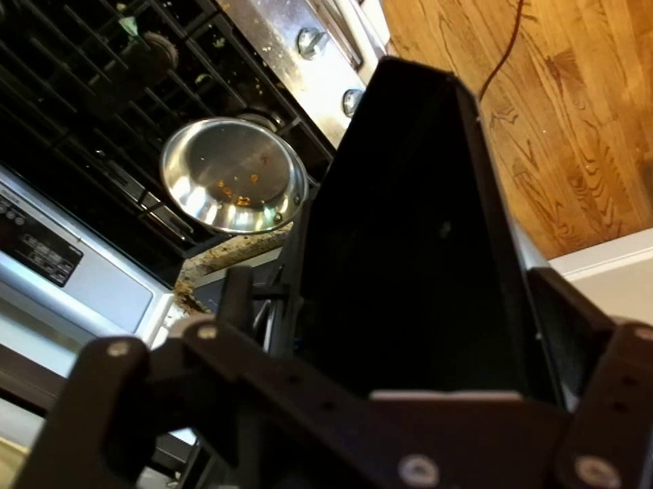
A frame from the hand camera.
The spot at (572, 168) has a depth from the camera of 2114 mm.
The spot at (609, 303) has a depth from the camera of 2298 mm.
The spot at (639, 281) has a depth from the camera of 2291 mm.
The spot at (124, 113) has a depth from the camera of 870 mm.
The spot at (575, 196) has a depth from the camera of 2221 mm.
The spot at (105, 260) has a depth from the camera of 956 mm.
